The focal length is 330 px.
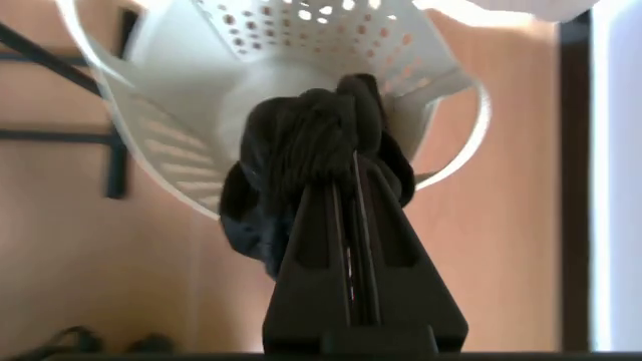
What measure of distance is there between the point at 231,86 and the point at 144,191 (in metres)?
0.293

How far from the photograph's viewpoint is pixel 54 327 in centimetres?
65.7

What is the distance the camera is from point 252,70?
714mm

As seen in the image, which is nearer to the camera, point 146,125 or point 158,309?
point 146,125

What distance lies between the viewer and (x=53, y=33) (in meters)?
0.715

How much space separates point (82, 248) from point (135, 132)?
17.33 inches

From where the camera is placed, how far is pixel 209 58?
1.966ft

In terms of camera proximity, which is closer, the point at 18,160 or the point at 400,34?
the point at 400,34

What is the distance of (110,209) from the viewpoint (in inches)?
27.28

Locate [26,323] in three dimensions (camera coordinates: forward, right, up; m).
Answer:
(0.654, -0.596, -0.289)

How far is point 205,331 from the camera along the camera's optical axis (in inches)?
27.03

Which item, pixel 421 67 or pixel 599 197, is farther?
pixel 599 197

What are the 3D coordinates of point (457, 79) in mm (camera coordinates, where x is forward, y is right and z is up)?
(399, 168, 124)

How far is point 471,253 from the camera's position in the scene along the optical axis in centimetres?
75.9

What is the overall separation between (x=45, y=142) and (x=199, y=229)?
0.378 m

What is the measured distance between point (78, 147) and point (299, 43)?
524 mm

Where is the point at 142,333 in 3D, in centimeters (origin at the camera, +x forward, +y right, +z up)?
(67.5, -37.1, -31.8)

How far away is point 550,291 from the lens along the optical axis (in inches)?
30.39

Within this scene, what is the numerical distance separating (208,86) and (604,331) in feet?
3.085

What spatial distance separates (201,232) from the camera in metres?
0.706

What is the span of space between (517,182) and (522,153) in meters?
0.072
